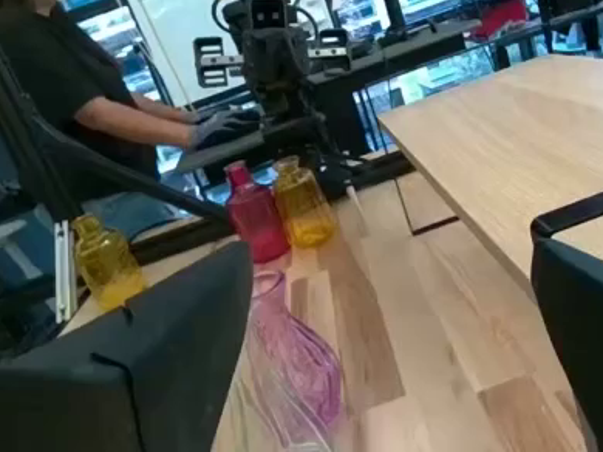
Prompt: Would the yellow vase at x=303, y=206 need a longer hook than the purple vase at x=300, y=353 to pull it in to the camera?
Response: yes

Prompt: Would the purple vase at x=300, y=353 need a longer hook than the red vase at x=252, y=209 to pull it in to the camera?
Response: no

